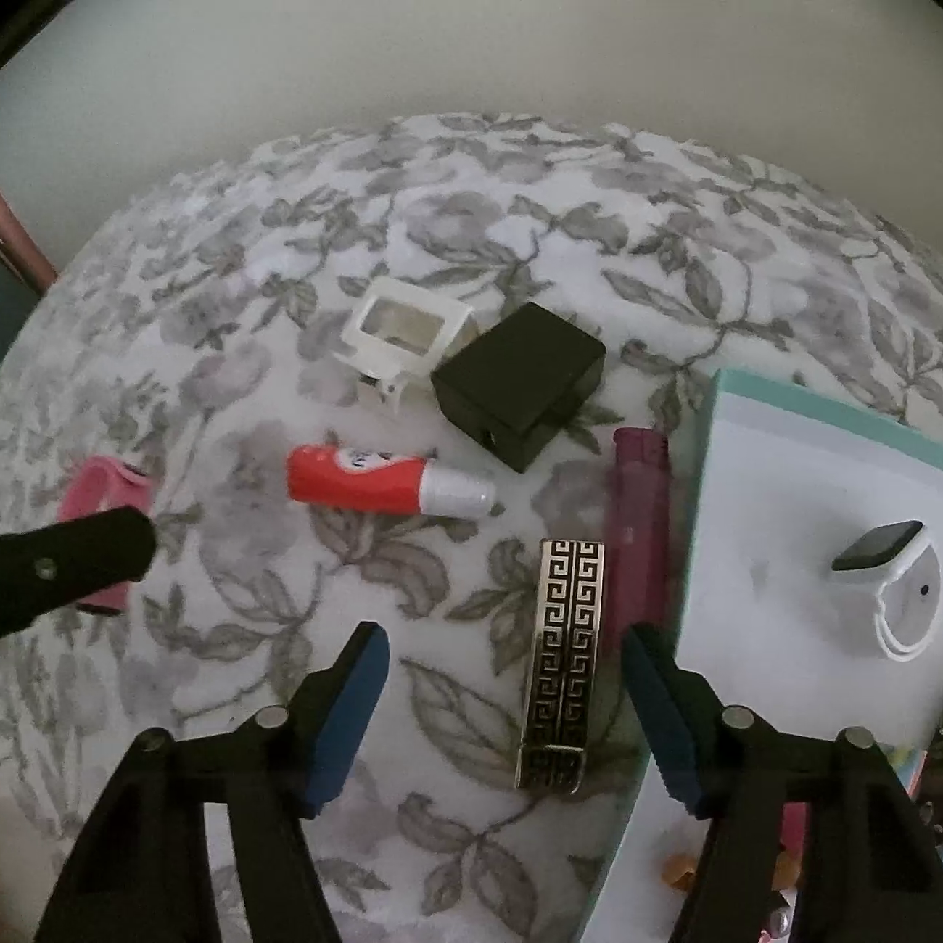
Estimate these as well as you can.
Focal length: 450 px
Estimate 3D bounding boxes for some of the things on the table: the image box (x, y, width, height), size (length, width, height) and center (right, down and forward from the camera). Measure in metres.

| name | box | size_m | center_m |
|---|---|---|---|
| black box | [432, 303, 174, 169] | [0.054, 0.042, 0.028] | [0.019, -0.030, 0.160] |
| red glue tube | [287, 445, 209, 73] | [0.073, 0.019, 0.023] | [-0.029, 0.006, 0.155] |
| white plastic frame | [335, 276, 144, 137] | [0.053, 0.044, 0.028] | [-0.027, -0.048, 0.176] |

